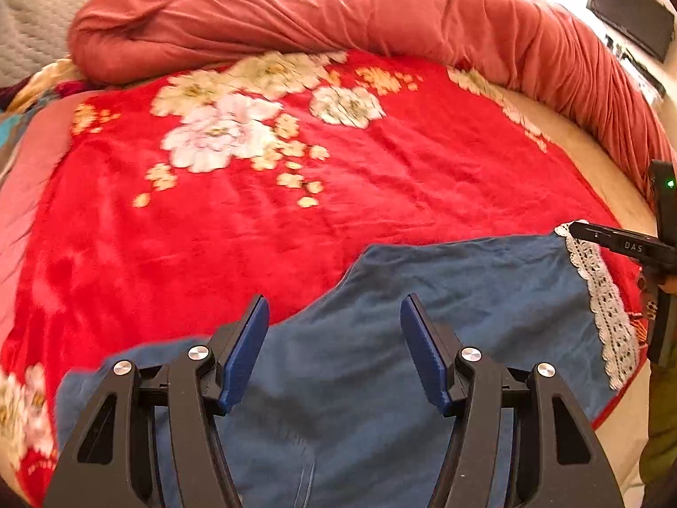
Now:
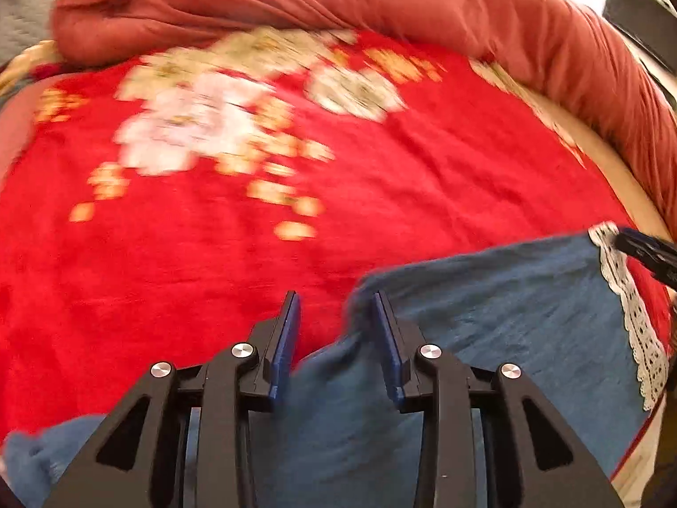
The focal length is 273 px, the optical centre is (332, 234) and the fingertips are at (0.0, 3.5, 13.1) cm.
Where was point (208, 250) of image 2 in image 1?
[250, 219]
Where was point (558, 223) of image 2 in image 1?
[511, 197]
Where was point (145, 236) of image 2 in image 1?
[203, 213]
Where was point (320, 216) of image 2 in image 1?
[325, 193]
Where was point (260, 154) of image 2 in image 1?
[281, 156]
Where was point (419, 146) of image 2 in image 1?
[395, 144]
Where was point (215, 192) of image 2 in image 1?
[252, 181]
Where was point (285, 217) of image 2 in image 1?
[301, 195]
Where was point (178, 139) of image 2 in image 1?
[218, 146]
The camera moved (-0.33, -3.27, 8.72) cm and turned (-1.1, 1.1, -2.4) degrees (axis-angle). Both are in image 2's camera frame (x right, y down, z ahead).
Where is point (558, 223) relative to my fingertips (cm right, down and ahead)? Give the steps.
Same point in image 1: (511, 197)
Lens distortion: too large to triangulate
Depth ≈ 19.9 cm
Right of the camera ≈ 22.0 cm
Down from the camera ≈ -1.1 cm
Offset = (right, down, depth) − fingertips = (22.0, -1.1, 19.9) − (0.0, 3.5, 13.1) = (22.0, -4.6, 6.8) cm
Would closing now pinch that exact spot? no
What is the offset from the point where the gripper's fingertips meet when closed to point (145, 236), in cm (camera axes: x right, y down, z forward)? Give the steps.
Same point in image 1: (203, 213)
Lens distortion: too large to triangulate
Depth ≈ 15.1 cm
Right of the camera ≈ -12.5 cm
Down from the camera ≈ 0.2 cm
Offset = (right, down, depth) − fingertips = (-12.5, 0.2, 15.1) − (0.0, 3.5, 13.1) = (-12.5, -3.3, 2.0) cm
Would closing now pinch that exact spot? no
